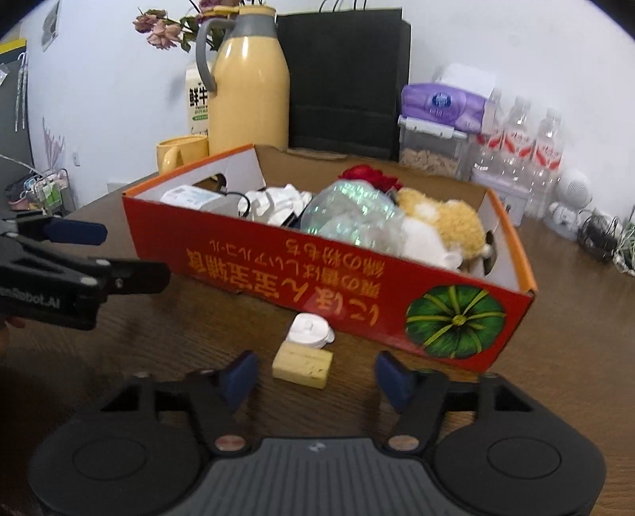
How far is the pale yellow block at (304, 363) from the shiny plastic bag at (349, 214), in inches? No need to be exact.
3 inches
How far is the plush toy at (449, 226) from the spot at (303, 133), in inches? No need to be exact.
15 inches
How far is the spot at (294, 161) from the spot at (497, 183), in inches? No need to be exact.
12 inches
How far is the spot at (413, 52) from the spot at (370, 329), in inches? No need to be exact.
22 inches
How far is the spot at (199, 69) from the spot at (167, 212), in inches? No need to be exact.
12 inches
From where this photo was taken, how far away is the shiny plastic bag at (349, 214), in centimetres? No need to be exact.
16 centimetres
